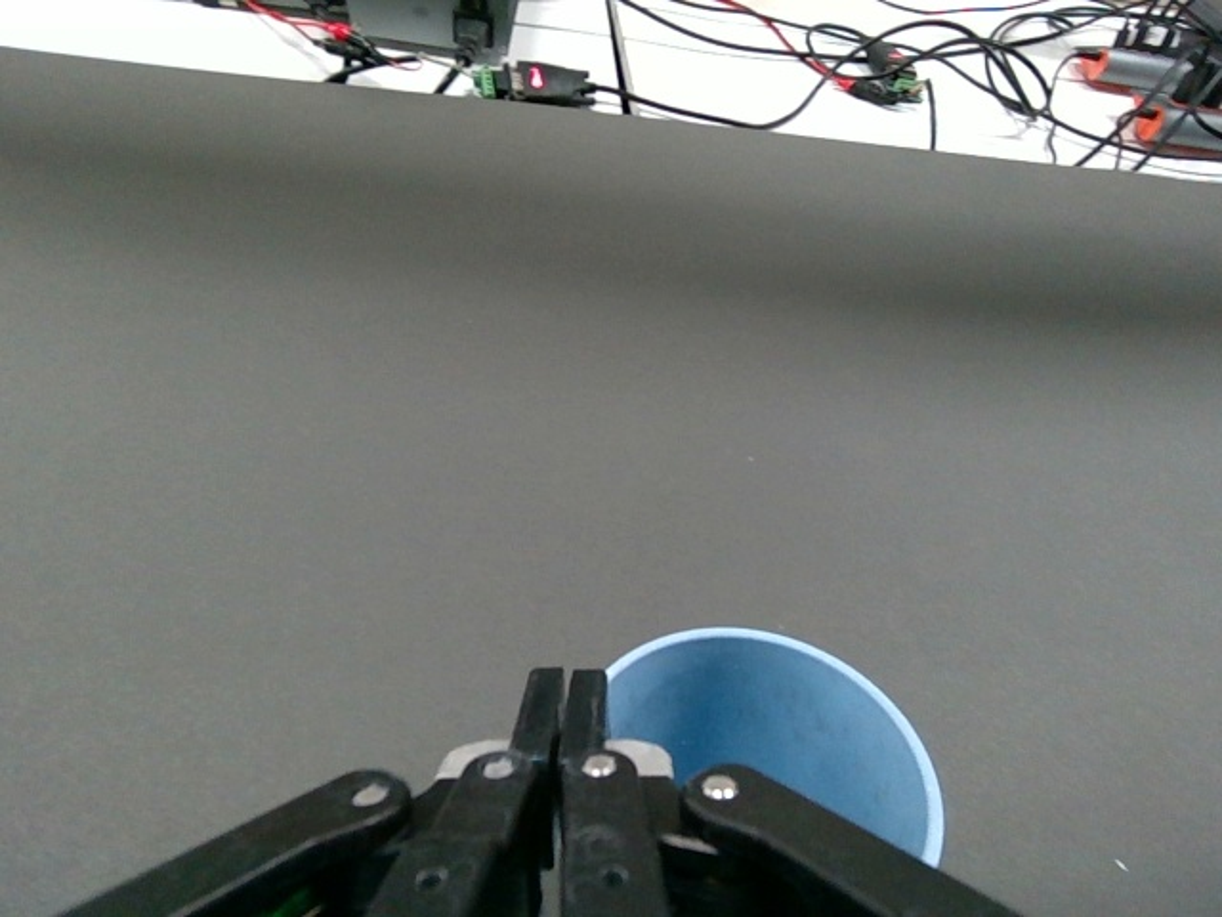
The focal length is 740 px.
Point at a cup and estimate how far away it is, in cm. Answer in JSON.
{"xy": [722, 696], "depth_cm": 17.7}
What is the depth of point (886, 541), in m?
0.336
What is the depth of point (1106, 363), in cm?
43.8
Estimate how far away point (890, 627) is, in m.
0.309
